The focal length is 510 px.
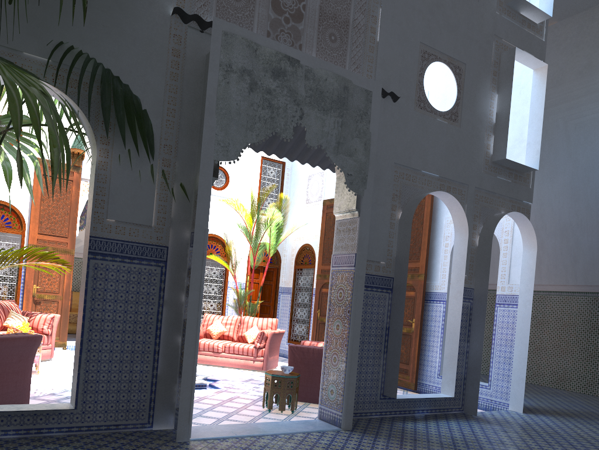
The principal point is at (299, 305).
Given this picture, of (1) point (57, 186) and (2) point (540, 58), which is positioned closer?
(2) point (540, 58)

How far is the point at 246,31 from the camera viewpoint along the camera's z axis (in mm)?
2980

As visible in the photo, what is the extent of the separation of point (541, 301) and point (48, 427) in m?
6.59

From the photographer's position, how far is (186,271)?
3165 millimetres

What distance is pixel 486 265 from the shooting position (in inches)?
176

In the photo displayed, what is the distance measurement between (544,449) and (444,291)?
2592mm

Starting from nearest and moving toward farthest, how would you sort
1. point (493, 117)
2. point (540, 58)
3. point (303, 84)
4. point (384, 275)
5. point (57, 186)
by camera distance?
point (303, 84) → point (384, 275) → point (493, 117) → point (540, 58) → point (57, 186)

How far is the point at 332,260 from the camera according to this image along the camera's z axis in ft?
12.2

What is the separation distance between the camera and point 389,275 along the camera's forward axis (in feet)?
13.2

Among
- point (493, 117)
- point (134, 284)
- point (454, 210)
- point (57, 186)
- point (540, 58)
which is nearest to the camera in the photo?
point (134, 284)

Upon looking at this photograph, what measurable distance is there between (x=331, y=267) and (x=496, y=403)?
2.55 metres

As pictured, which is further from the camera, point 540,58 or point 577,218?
point 577,218

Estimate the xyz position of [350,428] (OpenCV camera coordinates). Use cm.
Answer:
(35, 84, 353)

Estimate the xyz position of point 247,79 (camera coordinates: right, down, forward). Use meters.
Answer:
(-0.30, -1.32, 2.99)

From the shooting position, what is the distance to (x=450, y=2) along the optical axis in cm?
423

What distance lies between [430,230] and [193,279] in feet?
12.3

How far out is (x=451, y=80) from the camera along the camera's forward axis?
594 cm

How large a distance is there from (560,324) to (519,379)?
8.69 feet

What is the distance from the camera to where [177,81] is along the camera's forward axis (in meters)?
3.07

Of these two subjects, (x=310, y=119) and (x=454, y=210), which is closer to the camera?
(x=310, y=119)

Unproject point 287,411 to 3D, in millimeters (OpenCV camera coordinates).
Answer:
(-102, 898, 4368)

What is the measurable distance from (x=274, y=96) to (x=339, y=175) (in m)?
0.80

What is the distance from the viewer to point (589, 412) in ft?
16.9
